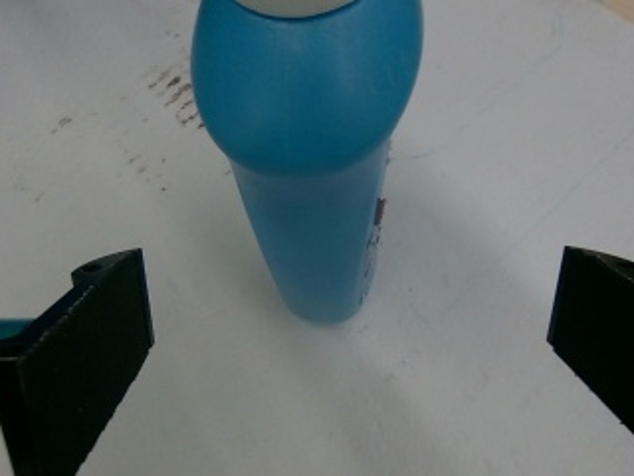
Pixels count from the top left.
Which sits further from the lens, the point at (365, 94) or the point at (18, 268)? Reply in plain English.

That's the point at (18, 268).

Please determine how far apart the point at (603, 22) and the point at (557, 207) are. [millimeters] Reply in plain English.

152 millimetres

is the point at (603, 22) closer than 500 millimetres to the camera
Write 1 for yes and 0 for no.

1

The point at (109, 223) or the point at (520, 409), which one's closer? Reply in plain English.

That's the point at (520, 409).

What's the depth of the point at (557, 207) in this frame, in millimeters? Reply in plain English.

Maybe 251 millimetres.

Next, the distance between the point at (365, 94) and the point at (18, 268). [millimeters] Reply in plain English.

They're about 255 millimetres apart.

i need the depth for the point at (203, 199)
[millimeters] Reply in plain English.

Somewhere near 263 millimetres.

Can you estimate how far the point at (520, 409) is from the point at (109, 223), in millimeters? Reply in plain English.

Estimated: 248 millimetres.

